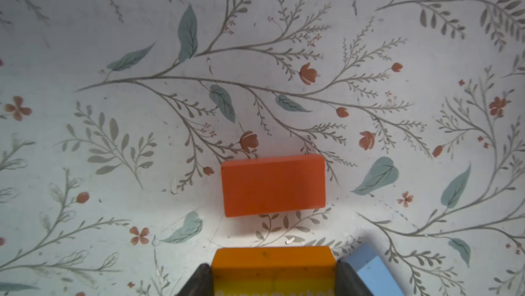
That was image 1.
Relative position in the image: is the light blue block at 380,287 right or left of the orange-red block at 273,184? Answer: right
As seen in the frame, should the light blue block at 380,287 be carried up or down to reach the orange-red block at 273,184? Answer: up
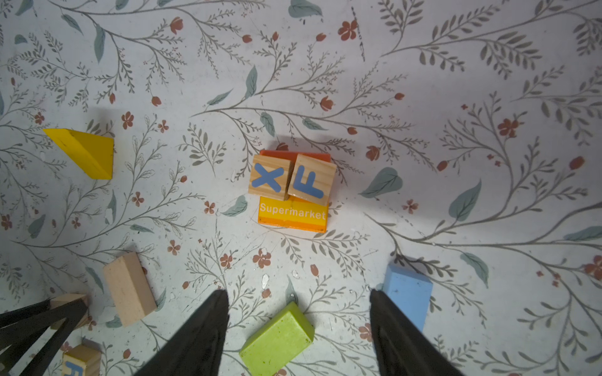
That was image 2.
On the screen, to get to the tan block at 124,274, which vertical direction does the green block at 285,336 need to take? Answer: up
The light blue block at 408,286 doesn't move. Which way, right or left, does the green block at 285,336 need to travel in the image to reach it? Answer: right
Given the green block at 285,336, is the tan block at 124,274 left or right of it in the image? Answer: left
